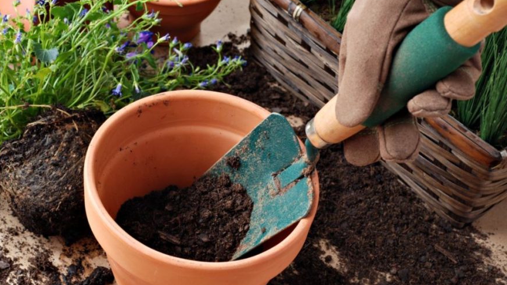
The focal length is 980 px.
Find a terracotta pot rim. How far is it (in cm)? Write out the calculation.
Pixel: (158, 254)
Opposite edges: (90, 143), (288, 244)
Size in pixels = sqrt((288 - 90)^2 + (244 - 143)^2) = 222 px
Real size: about 14.4 cm
Depth = focal length * real size / size in pixels = 980 * 14.4 / 222 = 63.6 cm
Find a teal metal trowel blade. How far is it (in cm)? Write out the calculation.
Pixel: (269, 179)
Opposite edges: (268, 238), (269, 114)
Size in pixels = sqrt((269 - 268)^2 + (238 - 114)^2) = 124 px
Real size: about 8.7 cm
Depth = focal length * real size / size in pixels = 980 * 8.7 / 124 = 68.8 cm
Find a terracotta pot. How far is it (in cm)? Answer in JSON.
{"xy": [162, 163], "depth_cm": 73.7}
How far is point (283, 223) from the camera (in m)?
0.66
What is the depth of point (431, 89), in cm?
54.4
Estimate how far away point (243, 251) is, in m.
0.68
